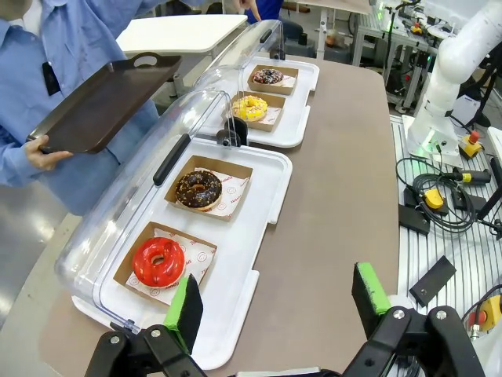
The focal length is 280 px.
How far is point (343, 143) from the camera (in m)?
0.678
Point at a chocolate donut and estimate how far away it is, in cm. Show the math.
Position in the image: (199, 188)
Opposite edges: (176, 190), (221, 190)
Apparent size = 221 - 176 = 45 px
Physical size ≈ 9.0 cm
Distance from the camera = focal length * physical size / apparent size = 280 * 9.0 / 45 = 56.0 cm
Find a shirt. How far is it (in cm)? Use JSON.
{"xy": [75, 176], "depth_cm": 53.6}
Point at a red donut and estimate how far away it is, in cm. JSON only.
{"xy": [159, 258], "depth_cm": 45.5}
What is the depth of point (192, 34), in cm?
120.9
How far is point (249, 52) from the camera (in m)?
0.603
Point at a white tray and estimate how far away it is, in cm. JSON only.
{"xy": [230, 279], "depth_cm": 45.7}
